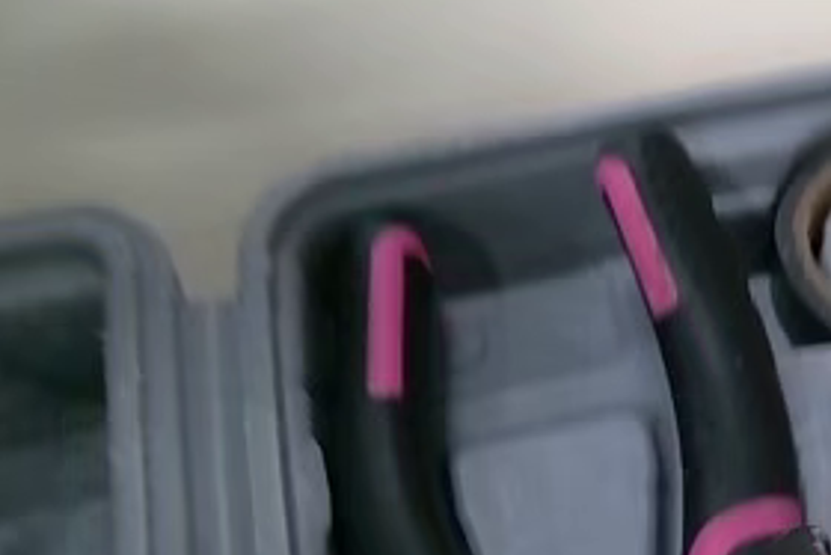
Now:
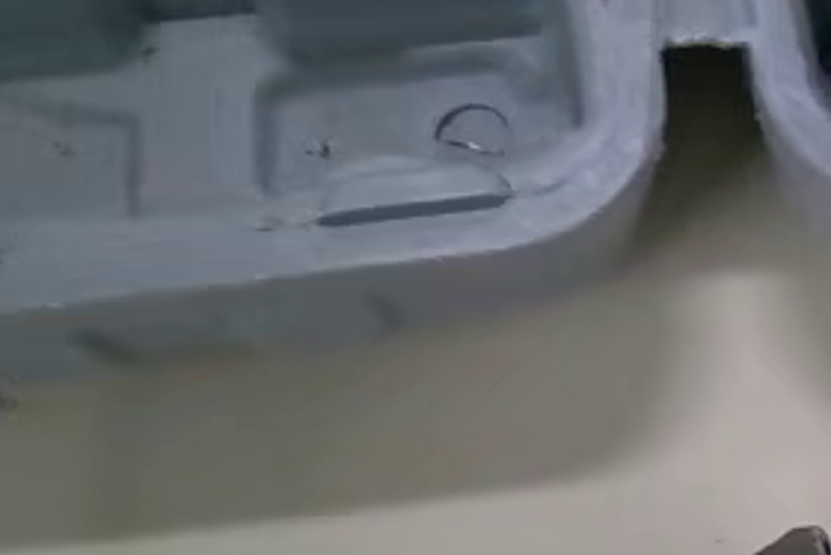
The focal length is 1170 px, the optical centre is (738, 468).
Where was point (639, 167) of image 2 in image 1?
out of view
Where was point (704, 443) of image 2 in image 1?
out of view
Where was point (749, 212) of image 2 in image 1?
out of view
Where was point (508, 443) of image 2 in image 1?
out of view
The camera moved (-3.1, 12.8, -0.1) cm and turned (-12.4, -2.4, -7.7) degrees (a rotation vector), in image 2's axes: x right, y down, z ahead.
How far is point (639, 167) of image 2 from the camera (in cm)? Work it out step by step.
In image 1: out of view, so can't triangulate
Estimated depth ≈ 9.9 cm
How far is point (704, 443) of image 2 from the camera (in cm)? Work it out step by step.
In image 1: out of view, so can't triangulate
Estimated depth ≈ 10.8 cm
